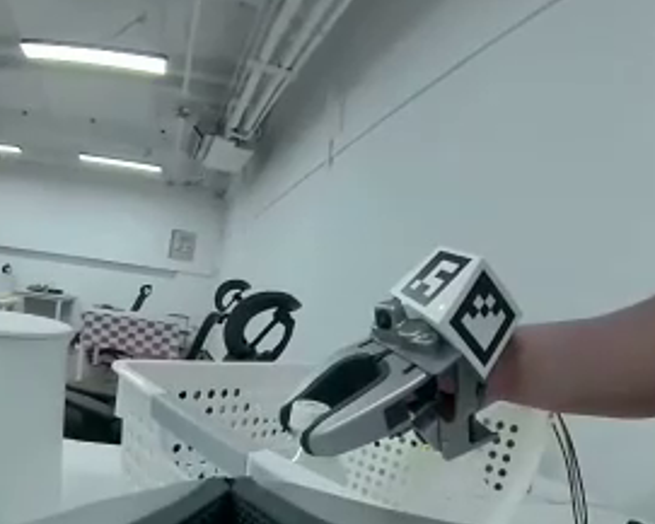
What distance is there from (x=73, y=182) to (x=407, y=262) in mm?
5858

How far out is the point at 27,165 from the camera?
4.778 m

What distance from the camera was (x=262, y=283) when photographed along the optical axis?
3.822m

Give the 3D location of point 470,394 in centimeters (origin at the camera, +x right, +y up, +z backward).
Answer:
(11.2, -9.7, -27.1)

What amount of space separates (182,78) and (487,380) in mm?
4667

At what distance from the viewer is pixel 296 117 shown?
141.10 inches

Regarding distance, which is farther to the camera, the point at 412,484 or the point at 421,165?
the point at 421,165

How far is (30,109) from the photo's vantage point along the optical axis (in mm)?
4077

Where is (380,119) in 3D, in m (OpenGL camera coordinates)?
(0.329, 0.831, -2.158)

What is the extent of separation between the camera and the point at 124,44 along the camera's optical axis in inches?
129.79

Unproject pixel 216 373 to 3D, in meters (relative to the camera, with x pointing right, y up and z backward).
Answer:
(-0.098, -0.101, -0.308)

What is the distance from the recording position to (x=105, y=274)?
5399 mm

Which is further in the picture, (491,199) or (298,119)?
(298,119)

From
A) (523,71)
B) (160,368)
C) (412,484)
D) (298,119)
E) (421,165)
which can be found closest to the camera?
(160,368)

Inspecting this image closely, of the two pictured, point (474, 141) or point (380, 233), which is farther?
point (380, 233)

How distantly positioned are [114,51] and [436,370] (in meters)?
3.210

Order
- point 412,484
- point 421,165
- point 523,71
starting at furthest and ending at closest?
point 421,165
point 523,71
point 412,484

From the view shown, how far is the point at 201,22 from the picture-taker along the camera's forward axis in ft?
10.234

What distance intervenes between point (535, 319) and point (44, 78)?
209.60 inches

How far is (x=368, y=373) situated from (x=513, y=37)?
1.541 meters

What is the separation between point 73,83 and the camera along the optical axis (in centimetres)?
370.9

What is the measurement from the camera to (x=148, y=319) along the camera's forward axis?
332.7 centimetres

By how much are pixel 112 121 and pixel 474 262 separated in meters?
5.971
